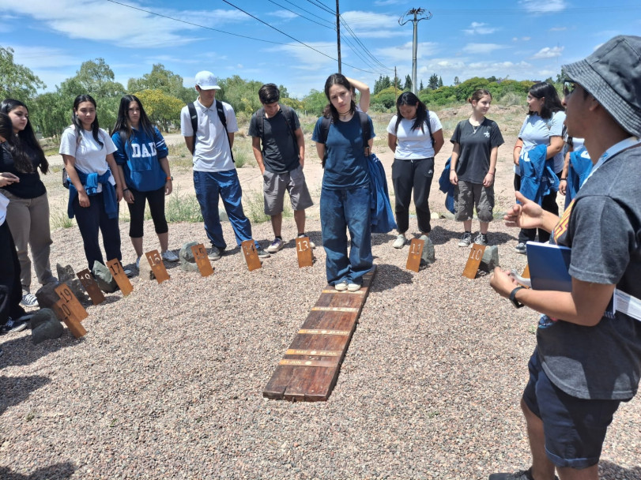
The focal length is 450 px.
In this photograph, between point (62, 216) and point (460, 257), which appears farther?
point (62, 216)

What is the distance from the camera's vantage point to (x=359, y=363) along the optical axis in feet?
10.7

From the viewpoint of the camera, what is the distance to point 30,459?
2568 mm

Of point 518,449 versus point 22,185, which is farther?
point 22,185

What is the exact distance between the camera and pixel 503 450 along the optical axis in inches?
93.7

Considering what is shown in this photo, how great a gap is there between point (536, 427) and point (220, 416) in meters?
1.85

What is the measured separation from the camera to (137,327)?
158 inches

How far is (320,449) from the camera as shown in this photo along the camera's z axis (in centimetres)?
248

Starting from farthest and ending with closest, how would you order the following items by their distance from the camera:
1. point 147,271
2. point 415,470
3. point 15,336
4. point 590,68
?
point 147,271 → point 15,336 → point 415,470 → point 590,68

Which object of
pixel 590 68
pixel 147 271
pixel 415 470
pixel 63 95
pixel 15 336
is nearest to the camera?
pixel 590 68

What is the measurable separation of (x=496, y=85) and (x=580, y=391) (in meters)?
64.9

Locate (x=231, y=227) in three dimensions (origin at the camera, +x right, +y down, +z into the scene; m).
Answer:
(-1.50, -0.21, 7.49)

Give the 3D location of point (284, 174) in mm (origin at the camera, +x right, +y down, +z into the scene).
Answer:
(-455, -825, 5586)

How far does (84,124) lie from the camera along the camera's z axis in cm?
472

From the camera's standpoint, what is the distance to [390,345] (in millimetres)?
3473

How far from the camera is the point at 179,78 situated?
75438mm

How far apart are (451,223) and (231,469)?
5.31 m

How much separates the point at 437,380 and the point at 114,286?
3605mm

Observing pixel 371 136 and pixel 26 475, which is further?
pixel 371 136

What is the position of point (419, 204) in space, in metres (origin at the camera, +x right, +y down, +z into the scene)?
(1.22, -0.44, 5.54)

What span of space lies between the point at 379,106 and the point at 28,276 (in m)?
51.1

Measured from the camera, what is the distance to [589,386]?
1.36 meters

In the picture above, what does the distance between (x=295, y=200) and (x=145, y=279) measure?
79.5 inches
